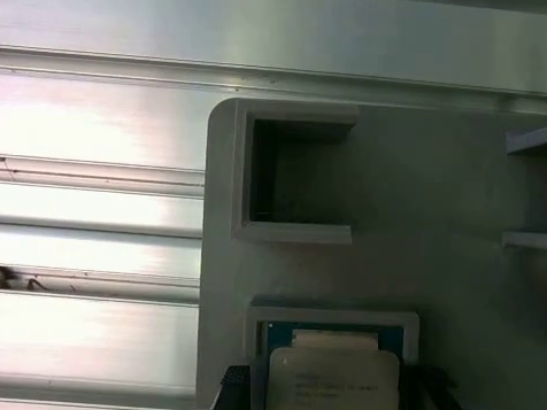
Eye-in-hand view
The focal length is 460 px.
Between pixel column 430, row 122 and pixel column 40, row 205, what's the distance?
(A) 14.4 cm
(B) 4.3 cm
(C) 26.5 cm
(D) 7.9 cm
A

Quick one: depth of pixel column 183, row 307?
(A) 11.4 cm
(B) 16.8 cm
B

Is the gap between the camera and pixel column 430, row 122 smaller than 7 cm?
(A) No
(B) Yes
A

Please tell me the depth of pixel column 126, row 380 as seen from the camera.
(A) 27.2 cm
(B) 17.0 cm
B

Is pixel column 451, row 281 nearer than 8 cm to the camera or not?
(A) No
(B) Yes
A

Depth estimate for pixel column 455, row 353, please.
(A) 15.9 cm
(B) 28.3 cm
A

